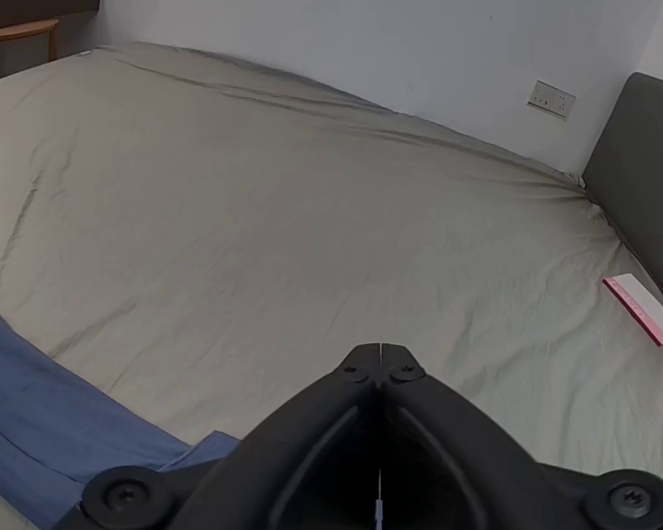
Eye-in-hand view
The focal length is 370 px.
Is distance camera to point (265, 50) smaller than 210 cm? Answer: yep
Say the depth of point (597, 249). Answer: 79.5 cm
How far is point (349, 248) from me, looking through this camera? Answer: 59.7 cm
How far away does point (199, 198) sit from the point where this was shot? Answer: 60.2 cm
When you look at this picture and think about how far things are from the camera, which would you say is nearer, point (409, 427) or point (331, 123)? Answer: point (409, 427)
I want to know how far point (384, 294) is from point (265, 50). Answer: 113.8 cm
